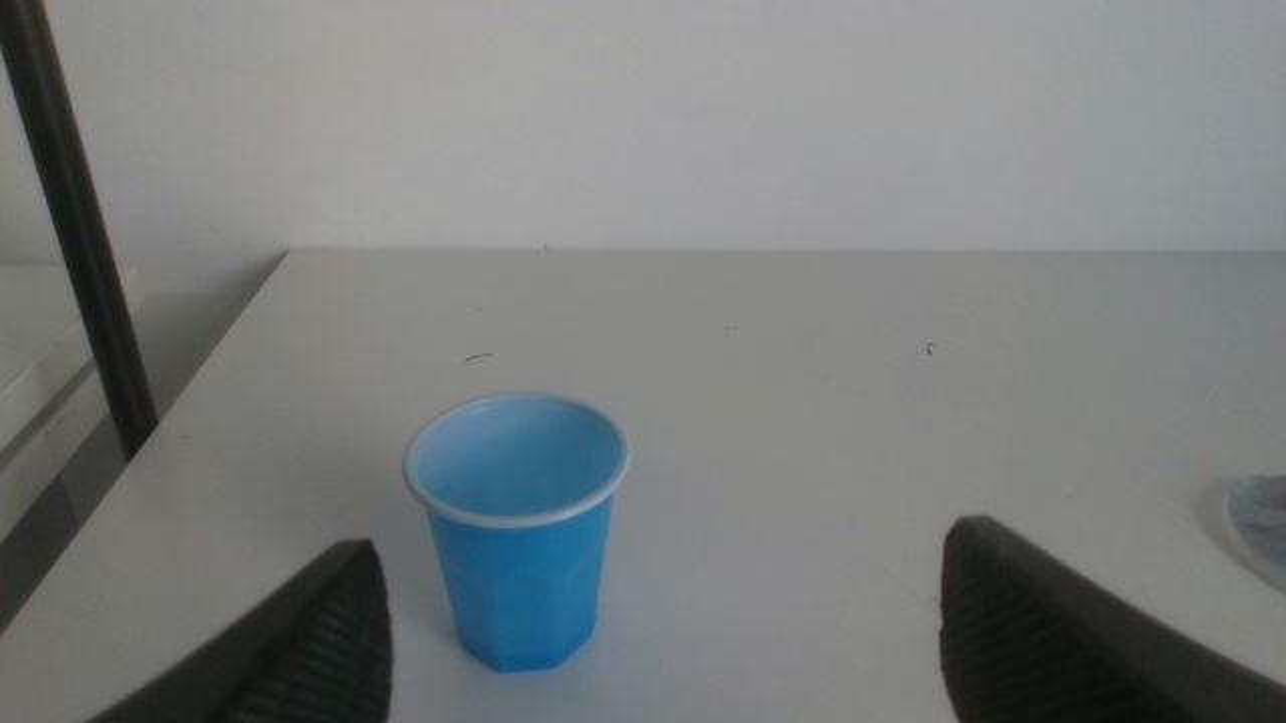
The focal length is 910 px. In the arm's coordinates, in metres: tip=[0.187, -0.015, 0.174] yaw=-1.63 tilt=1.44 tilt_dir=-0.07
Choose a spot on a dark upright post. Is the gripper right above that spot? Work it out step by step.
Dark upright post: pixel (81, 221)
Where the gripper would land: below the picture
Error right in the picture: about -0.247 m
Error up in the picture: about 0.296 m
Picture right, in the arm's axes = (cos(yaw), sin(yaw)) = (cos(-1.63), sin(-1.63)) = (-0.059, -0.998)
Picture up, in the arm's axes = (-sin(yaw), cos(yaw)) = (0.998, -0.059)
Move = error right * picture right + error up * picture up = -0.247 * (-0.059, -0.998) + 0.296 * (0.998, -0.059) = (0.310, 0.229) m
Target = tip + move = (0.187, -0.015) + (0.310, 0.229) = (0.497, 0.214) m
Length of the move = sqrt(0.310^2 + 0.229^2) = 0.385 m
Lined up (within 0.02 m)? 0.385 >= 0.02, so no
